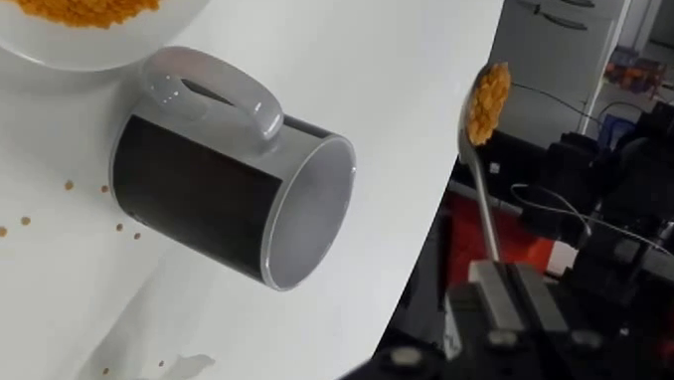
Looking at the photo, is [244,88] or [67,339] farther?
[67,339]

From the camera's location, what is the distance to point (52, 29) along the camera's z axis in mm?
280

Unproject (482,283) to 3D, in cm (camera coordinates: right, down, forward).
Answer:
(3.3, 2.1, 15.1)

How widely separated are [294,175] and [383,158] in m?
0.405

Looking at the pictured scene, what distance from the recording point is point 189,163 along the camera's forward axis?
335 millimetres

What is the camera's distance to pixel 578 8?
7.878 feet

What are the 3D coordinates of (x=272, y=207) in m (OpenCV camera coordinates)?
(-0.029, 0.008, 0.318)

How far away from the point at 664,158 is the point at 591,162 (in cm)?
22.1

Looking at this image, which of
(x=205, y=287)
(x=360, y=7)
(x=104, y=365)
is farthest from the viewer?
(x=360, y=7)

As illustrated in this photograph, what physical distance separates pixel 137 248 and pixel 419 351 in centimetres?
31.0

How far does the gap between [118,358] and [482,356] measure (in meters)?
0.359

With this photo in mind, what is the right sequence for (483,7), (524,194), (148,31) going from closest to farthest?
(148,31) → (483,7) → (524,194)

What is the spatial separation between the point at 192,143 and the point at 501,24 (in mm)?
2473

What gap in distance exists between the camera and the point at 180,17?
34.0 cm

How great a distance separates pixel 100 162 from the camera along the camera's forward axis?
348 mm

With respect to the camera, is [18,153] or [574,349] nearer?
[574,349]

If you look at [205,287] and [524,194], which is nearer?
[205,287]

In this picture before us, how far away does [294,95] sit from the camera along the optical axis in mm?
503

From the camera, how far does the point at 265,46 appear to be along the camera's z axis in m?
0.444

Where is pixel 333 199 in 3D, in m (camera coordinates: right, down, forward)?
(-0.002, 0.006, 0.387)

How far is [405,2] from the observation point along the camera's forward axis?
61.7 cm

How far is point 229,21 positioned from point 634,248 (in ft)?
5.803

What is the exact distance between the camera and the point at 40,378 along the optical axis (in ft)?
1.207
